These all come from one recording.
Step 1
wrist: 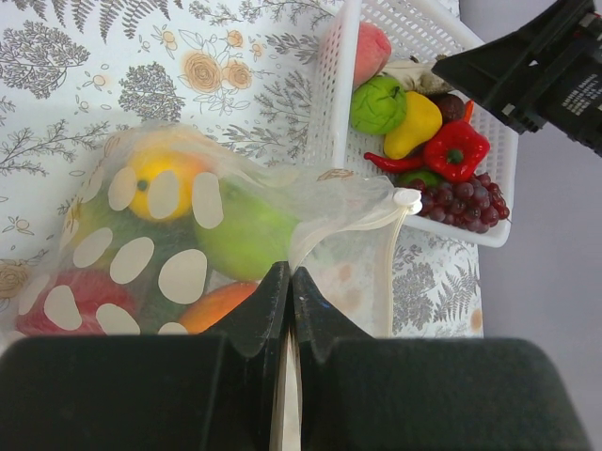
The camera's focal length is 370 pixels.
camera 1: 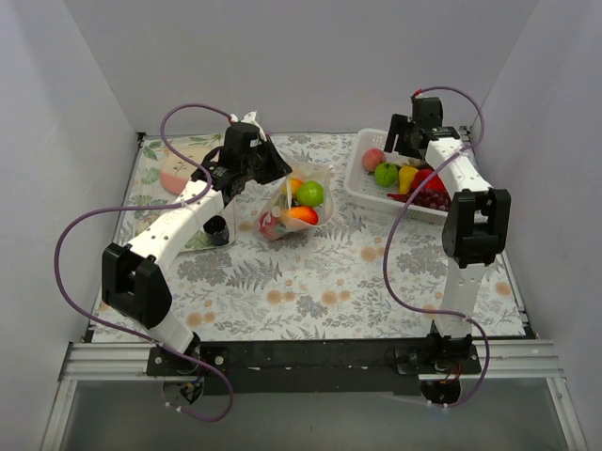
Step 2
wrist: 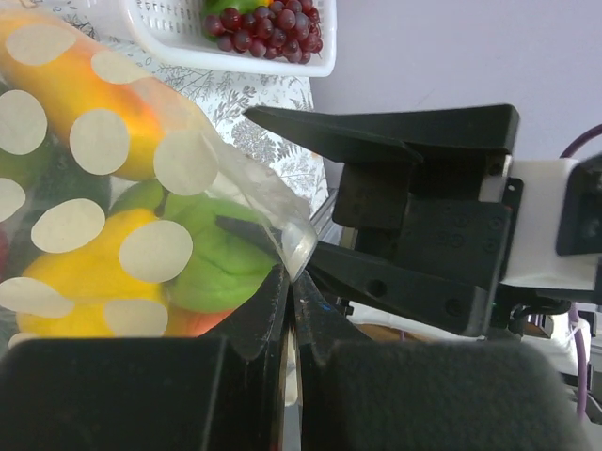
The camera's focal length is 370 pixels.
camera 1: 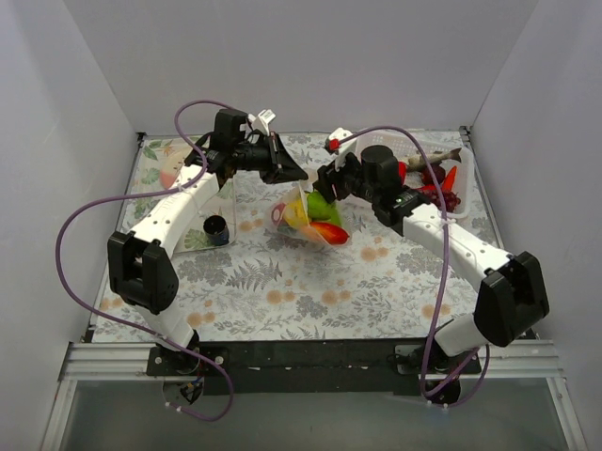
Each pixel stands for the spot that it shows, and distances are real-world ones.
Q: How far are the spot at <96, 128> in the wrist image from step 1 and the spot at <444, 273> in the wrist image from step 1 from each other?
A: It's about 21.5 in.
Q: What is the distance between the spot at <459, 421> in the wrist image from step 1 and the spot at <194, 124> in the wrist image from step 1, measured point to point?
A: Estimated: 14.7 in.
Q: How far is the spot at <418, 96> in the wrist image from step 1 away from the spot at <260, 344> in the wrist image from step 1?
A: Somewhere around 19.1 in.
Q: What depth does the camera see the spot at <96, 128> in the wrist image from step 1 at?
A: Looks like 12.4 in.
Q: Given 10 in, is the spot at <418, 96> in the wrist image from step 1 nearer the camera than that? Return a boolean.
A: False
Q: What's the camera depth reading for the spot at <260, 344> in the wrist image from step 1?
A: Somewhere near 2.8 in.
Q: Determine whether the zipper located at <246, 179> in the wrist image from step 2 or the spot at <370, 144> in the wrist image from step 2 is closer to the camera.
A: The zipper located at <246, 179> in the wrist image from step 2 is nearer the lens.
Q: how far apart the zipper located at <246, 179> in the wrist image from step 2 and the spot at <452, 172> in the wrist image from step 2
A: About 4.0 in.
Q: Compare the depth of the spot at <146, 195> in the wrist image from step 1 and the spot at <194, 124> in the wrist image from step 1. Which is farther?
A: That would be the spot at <194, 124> in the wrist image from step 1.
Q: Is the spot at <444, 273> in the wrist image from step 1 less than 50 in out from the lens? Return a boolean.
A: True
